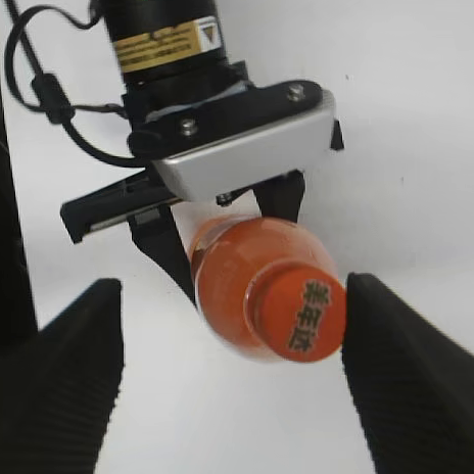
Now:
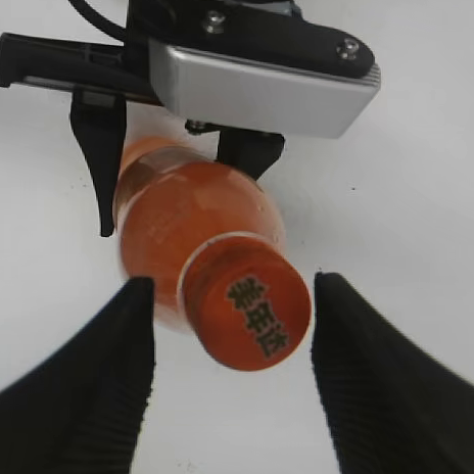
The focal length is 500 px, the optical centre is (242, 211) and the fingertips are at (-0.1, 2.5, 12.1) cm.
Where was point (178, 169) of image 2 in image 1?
[219, 238]
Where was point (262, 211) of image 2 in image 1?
[292, 240]
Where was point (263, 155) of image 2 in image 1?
[290, 193]
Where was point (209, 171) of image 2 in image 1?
[243, 228]
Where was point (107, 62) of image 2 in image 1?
[141, 186]
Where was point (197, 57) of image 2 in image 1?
[187, 156]
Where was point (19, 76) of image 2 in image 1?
[86, 228]
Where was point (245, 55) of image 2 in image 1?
[222, 136]
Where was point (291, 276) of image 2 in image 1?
[325, 280]
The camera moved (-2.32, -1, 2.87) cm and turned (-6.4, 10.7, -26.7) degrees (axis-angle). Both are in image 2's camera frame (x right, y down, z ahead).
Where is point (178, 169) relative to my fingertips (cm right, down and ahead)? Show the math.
In image 1: (219, 238)
Lens distortion: small
With the camera's turn undone = (219, 238) rotated by (6.4, -10.7, 26.7) degrees = (130, 148)
Disparity in x = 130 - 178 = -48 px
Pixels from centre = 130 - 242 = -112 px
Depth = (focal length × move right - pixels from centre × move ahead) / disparity = (500 × (-2.32) - (-112) × 2.87) / (-48) = (-1160 - (-321.44)) / (-48) = -838.56 / (-48) = 17.5 cm
Right of the camera = (x - centre x) × depth / focal length = (178 - 242) × 17.5 / 500 = -2.2 cm
Down from the camera = (y - centre y) × depth / focal length = (169 - 211) × 17.5 / 500 = -1.5 cm
From the fingertips = (right, down, depth) - fingertips = (-2.2, -1.5, 17.5) - (-0.1, 2.5, 12.1) = (-2.1, -4.0, 5.4) cm
Between the fingers? no
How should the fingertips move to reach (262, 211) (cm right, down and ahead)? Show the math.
In image 1: (292, 240)
Lens distortion: small
With the camera's turn undone = (292, 240) rotated by (6.4, -10.7, 26.7) degrees = (196, 184)
Disparity in x = 196 - 262 = -66 px
Pixels from centre = 196 - 242 = -46 px
Depth = (focal length × move right - pixels from centre × move ahead) / disparity = (500 × (-2.32) - (-46) × 2.87) / (-66) = (-1160 - (-132.02)) / (-66) = -1027.98 / (-66) = 15.6 cm
Right of the camera = (x - centre x) × depth / focal length = (262 - 242) × 15.6 / 500 = 0.6 cm
Down from the camera = (y - centre y) × depth / focal length = (211 - 211) × 15.6 / 500 = 0.0 cm
From the fingertips = (right, down, depth) - fingertips = (0.6, 0.0, 15.6) - (-0.1, 2.5, 12.1) = (0.7, -2.5, 3.5) cm
Between the fingers? no
